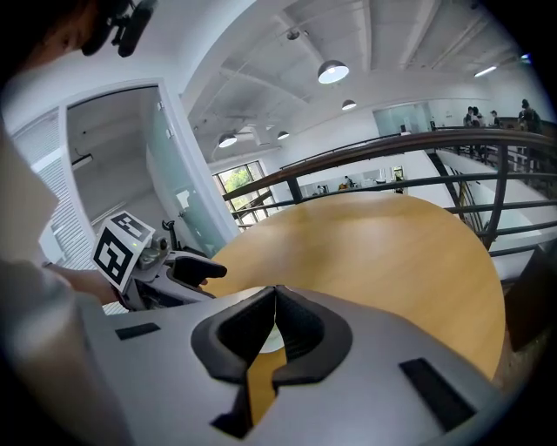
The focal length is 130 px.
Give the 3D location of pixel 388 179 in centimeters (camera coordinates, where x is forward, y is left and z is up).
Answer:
(455.5, -474.4, 164.4)

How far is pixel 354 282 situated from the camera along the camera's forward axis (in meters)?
0.239

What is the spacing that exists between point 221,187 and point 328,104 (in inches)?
240.97

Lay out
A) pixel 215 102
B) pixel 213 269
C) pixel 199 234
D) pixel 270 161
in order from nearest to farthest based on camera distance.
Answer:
pixel 213 269 < pixel 199 234 < pixel 215 102 < pixel 270 161

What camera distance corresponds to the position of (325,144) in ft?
19.224

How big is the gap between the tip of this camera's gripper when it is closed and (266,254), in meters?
0.377

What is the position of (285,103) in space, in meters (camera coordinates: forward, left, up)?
(4.529, -0.298, 4.912)

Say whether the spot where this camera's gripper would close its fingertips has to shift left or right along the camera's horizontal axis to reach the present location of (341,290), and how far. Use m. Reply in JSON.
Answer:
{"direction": "right", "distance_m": 0.138}

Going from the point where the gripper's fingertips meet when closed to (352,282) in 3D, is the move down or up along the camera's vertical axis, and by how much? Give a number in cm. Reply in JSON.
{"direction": "down", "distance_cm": 8.6}

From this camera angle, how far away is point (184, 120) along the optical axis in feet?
3.271

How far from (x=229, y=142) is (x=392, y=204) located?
4086 millimetres

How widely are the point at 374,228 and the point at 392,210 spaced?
13.3cm

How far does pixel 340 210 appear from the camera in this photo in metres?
0.553

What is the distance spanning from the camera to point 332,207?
61.6cm

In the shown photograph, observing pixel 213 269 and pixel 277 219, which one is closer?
pixel 213 269

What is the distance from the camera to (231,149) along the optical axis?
4.793 meters

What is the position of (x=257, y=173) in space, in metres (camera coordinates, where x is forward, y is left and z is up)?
(6.456, 1.116, 2.264)

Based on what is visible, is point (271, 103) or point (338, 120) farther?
point (338, 120)

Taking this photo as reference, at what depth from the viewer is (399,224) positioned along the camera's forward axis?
316 millimetres

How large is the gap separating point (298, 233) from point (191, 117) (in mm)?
4586

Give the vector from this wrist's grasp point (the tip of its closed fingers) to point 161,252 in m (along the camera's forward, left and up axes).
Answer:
(0.051, 0.174, 0.000)

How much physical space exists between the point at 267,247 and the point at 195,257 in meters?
0.323

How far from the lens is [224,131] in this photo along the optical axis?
432.6cm

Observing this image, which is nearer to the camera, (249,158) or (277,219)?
(277,219)

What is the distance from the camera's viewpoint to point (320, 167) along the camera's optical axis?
0.715 m

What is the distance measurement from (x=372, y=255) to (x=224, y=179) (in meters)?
5.750

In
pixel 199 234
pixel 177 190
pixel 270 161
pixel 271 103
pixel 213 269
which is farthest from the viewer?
pixel 270 161
